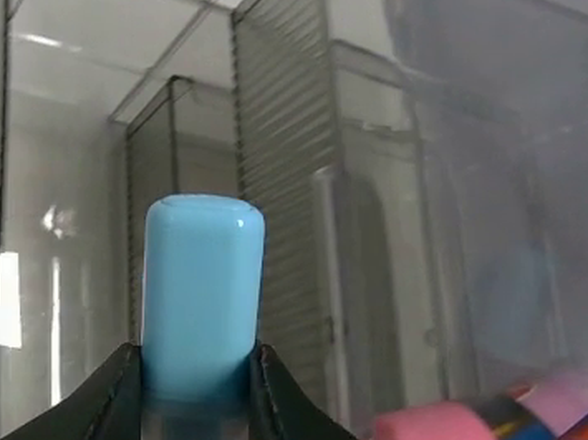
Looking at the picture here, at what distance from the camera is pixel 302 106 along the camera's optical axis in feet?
0.652

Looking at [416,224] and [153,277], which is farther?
[416,224]

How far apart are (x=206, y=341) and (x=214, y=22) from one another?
6.17 inches

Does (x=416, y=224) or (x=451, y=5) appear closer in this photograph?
(x=451, y=5)

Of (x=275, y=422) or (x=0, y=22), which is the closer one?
(x=275, y=422)

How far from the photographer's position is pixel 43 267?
280 millimetres

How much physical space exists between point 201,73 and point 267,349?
0.161m

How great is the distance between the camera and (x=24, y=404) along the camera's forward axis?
256mm

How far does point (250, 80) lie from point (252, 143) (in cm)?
2.3

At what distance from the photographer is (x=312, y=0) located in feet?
0.672

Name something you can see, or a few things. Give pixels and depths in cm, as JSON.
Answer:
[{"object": "short light-blue-capped marker", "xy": [204, 255], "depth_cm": 12.6}]

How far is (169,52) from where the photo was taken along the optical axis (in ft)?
0.869

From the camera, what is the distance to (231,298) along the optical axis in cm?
12.8

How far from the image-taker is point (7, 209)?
0.911 ft

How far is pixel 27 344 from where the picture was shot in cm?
26.5

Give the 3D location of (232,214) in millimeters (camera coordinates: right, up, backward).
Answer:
(-12, 1, -126)

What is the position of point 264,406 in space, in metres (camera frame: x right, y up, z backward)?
(-0.005, -0.032, -0.108)

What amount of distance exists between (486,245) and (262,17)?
0.167m
